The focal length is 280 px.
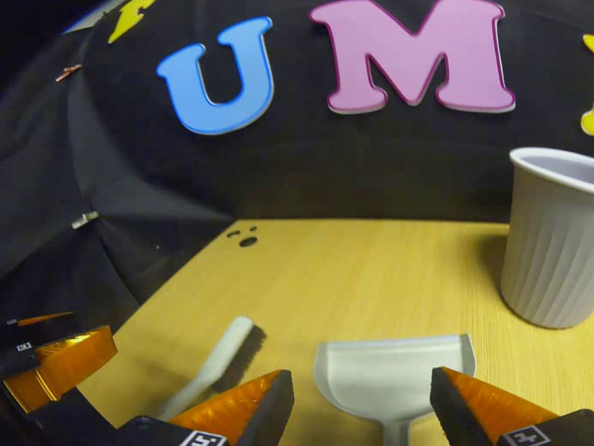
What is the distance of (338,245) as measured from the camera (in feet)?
1.97

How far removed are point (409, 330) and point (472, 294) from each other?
13.8 cm

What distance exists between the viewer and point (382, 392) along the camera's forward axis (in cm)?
25.2

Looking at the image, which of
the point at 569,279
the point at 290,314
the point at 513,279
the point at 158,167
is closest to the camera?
the point at 569,279

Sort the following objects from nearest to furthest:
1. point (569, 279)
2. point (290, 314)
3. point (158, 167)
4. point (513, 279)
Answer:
point (569, 279) < point (513, 279) < point (290, 314) < point (158, 167)

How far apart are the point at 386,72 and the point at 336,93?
0.11 metres

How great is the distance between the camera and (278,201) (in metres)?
0.73

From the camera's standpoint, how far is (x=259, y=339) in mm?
409

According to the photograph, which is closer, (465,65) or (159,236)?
(465,65)

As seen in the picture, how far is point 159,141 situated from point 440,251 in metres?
0.80

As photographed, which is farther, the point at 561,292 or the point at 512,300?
the point at 512,300

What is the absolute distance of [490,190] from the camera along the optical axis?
1.642 ft

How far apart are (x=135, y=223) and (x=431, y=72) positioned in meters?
0.92

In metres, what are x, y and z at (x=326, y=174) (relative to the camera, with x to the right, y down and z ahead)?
(0.065, -0.128, 0.635)

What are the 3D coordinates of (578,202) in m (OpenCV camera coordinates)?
(0.276, -0.039, 0.170)

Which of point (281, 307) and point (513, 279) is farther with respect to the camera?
point (281, 307)

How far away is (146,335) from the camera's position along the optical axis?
0.46m

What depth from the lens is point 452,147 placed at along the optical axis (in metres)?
0.48

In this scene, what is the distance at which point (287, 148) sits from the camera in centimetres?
62.8

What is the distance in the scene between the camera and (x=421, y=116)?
47.4 centimetres

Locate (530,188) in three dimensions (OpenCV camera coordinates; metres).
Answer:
(0.262, -0.057, 0.232)

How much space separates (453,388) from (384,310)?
31.9cm

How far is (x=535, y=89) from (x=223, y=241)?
2.748 feet
